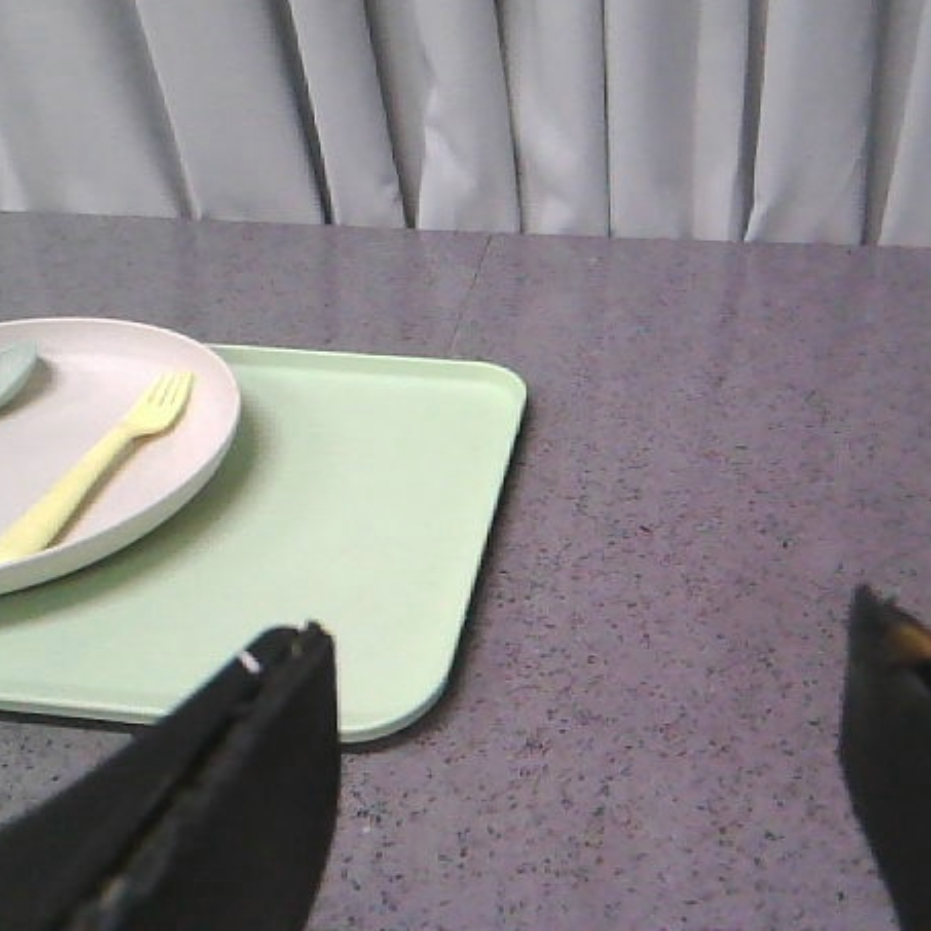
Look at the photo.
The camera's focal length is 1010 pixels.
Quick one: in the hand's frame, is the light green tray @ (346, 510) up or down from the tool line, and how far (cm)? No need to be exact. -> 14 centimetres down
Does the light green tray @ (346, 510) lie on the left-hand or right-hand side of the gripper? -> left
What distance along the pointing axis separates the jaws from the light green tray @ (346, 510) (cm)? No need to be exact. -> about 33 centimetres
